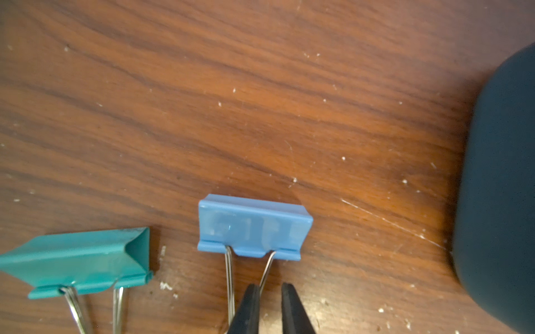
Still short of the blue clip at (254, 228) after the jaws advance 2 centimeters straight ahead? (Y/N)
N.
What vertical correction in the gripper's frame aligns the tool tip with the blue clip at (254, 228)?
Up by 2.5 centimeters.
